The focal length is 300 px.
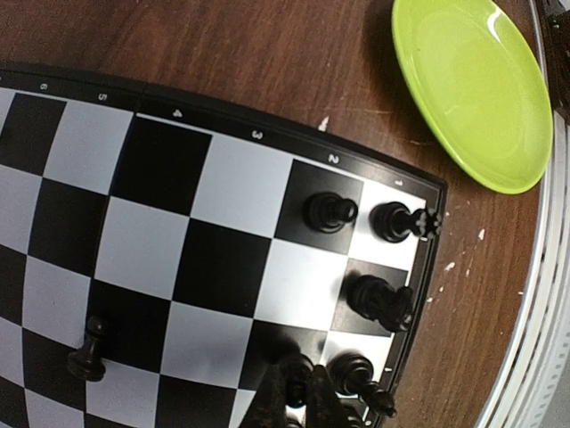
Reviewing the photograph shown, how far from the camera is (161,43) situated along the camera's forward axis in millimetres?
114

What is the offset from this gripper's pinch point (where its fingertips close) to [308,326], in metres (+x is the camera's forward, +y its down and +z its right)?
(0.021, -0.012, 0.005)

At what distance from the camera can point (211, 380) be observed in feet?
0.34

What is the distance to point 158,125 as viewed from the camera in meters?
0.10

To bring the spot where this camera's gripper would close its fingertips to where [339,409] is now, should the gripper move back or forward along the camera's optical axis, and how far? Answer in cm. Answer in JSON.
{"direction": "back", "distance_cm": 2.8}

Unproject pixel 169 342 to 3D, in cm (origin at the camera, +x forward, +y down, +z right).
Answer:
(10.1, 4.5, -4.7)

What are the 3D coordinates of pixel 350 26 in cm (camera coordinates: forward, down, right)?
(13.7, -10.6, 3.1)

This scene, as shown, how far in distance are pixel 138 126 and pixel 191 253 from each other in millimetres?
52

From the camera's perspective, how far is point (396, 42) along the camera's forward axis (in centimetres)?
12.3

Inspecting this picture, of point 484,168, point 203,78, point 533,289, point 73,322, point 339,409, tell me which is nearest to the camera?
point 339,409

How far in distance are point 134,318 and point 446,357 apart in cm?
16.9

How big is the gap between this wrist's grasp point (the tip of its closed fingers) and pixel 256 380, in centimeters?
2.5

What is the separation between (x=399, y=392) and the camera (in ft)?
0.48

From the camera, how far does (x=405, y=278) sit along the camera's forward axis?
0.13m

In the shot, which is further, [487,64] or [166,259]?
[487,64]

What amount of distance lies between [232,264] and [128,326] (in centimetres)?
4.8

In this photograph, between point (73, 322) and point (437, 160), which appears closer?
point (73, 322)

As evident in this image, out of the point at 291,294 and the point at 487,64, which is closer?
the point at 291,294

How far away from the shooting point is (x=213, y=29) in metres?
0.12

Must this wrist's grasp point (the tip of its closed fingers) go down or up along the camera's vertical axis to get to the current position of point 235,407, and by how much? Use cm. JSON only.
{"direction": "down", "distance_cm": 2.3}

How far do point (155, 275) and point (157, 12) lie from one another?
0.406ft

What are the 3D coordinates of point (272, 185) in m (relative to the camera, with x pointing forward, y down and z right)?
(0.111, -0.014, -0.008)

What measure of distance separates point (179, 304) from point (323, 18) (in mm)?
153

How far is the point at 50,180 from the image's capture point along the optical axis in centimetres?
8.9

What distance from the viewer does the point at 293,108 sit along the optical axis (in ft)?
0.43

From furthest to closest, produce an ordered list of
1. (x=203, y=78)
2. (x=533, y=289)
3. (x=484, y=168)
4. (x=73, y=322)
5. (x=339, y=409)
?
(x=533, y=289)
(x=484, y=168)
(x=203, y=78)
(x=73, y=322)
(x=339, y=409)

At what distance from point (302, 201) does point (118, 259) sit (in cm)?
7.3
